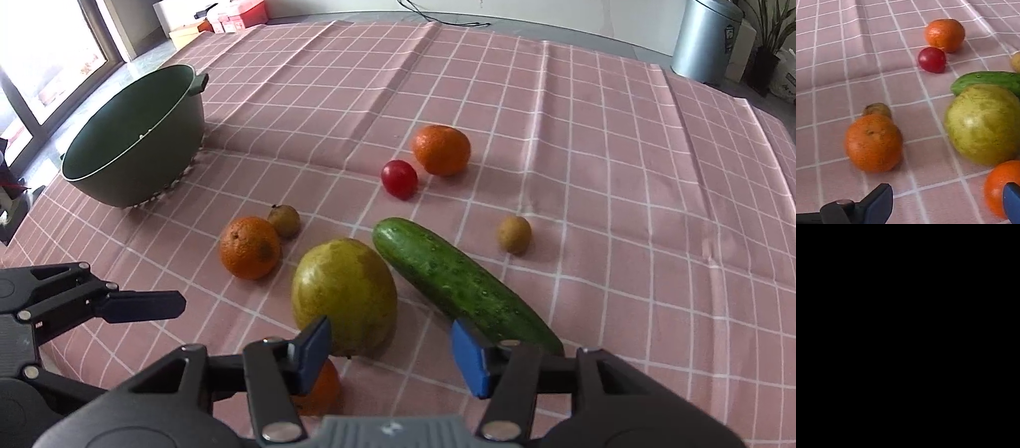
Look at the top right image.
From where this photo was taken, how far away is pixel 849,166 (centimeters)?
24.2

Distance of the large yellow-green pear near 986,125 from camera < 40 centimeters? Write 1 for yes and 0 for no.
1

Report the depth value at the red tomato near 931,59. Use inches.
12.2

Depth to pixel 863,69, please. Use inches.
12.7

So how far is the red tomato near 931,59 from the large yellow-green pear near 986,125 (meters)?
0.133

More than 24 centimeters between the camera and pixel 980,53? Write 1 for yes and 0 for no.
1

